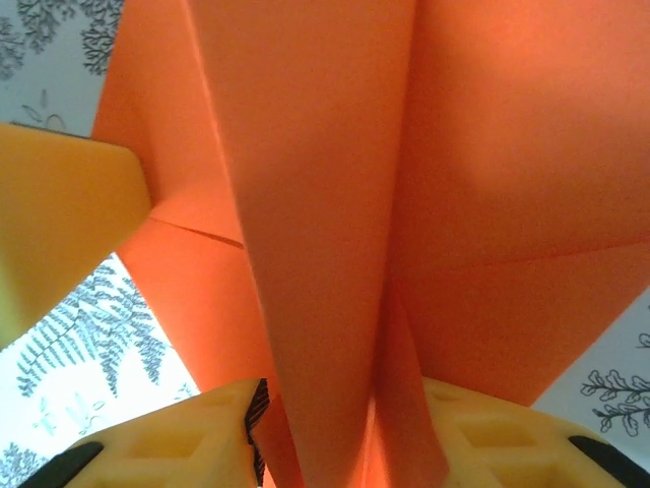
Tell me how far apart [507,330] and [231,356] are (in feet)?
0.20

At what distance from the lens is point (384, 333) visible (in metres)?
0.09

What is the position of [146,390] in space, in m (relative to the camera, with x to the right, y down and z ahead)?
(-0.057, 0.047, 0.125)

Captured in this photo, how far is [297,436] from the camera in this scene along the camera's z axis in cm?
7.7

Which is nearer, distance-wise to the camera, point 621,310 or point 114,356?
point 621,310

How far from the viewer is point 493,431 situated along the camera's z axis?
7.1 centimetres

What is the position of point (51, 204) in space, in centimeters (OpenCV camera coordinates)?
(-4.5, -0.6, 6.4)

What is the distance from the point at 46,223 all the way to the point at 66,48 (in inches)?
2.87

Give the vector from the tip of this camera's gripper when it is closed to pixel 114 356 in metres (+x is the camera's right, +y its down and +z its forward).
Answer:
(-0.070, 0.001, 0.033)

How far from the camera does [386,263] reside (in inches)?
3.34

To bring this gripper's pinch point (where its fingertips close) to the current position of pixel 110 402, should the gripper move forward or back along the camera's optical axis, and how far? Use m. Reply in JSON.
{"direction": "forward", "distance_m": 0.038}

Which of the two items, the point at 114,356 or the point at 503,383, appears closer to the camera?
the point at 503,383

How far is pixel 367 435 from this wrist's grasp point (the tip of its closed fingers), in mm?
14

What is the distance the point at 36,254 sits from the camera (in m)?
0.06

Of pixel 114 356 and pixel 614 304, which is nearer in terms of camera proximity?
pixel 614 304

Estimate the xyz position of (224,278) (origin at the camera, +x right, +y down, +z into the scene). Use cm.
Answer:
(-2.3, 0.8, 9.0)

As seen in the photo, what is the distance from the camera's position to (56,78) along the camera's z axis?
0.11 metres

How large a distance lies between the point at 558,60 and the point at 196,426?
8.9 centimetres

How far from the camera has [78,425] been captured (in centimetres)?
13.9

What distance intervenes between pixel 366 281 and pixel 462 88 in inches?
1.57

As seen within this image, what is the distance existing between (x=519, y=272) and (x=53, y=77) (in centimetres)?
13.2

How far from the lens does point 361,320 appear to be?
0.259 feet

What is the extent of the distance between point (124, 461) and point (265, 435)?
0.087 ft

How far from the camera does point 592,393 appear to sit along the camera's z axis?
8.3 cm

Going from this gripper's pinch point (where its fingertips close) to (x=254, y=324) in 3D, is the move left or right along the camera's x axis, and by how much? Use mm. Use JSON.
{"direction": "left", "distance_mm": 18}
